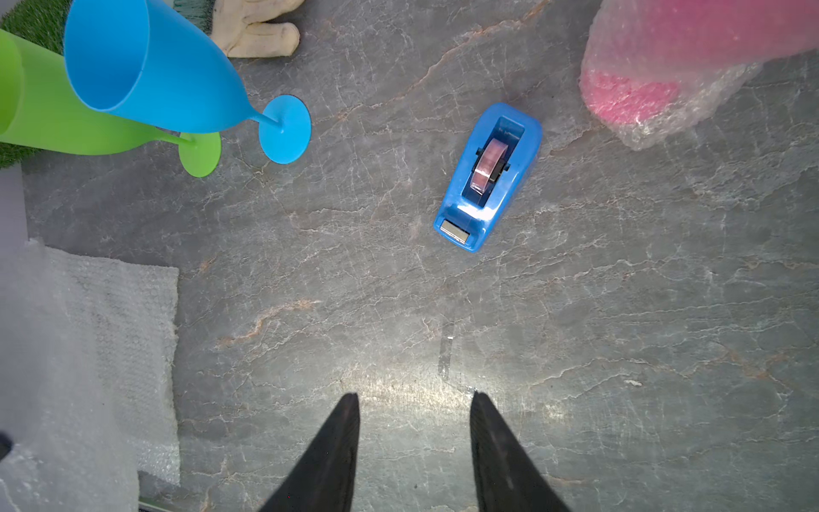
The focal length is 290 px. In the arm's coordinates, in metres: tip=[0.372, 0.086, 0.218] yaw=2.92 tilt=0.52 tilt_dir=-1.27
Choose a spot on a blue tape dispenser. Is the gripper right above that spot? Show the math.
Blue tape dispenser: pixel (499, 155)
Going straight down, the gripper lands at: (468, 298)
Offset right in the image ≈ 0.027 m
Offset up in the image ≈ 0.118 m
Image right, in the arm's axes = (cos(yaw), sin(yaw)) = (cos(2.92), sin(2.92)) = (-0.976, 0.220)
Image up, in the arm's axes = (-sin(yaw), cos(yaw)) = (-0.220, -0.976)
Move = offset right * image right + offset up * image up = 0.027 * (-0.976, 0.220) + 0.118 * (-0.220, -0.976) = (-0.052, -0.109) m
Goal = tip + move = (0.372, 0.086) + (-0.052, -0.109) = (0.320, -0.023) m
Length of the move = sqrt((-0.052)^2 + (-0.109)^2) = 0.121 m
Lined up (within 0.02 m)? 0.121 >= 0.02, so no
